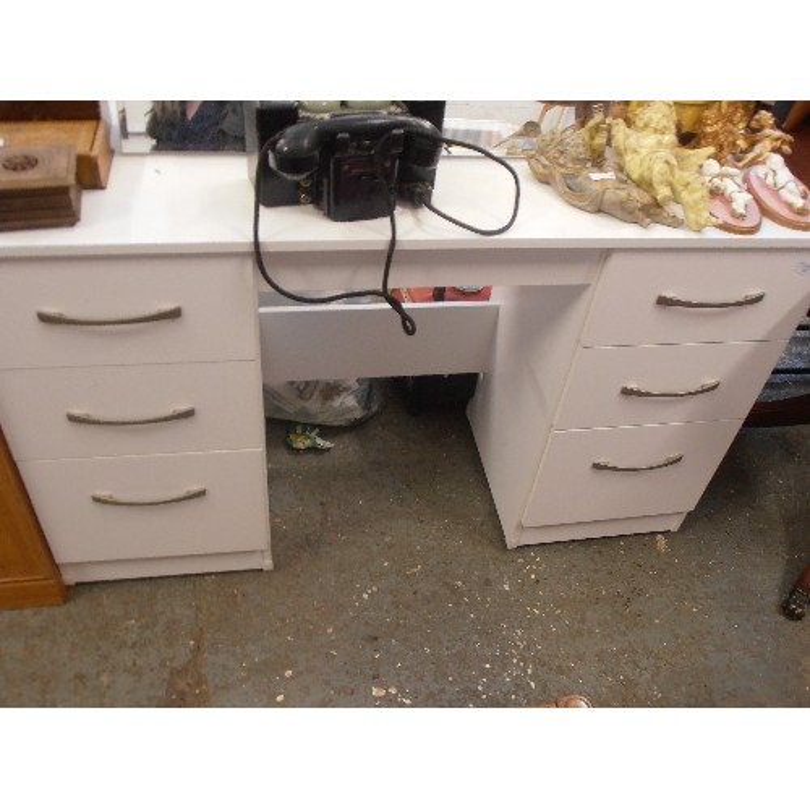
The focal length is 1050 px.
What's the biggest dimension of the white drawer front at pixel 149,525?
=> 0.37 m
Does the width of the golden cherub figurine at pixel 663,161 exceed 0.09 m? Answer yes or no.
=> yes
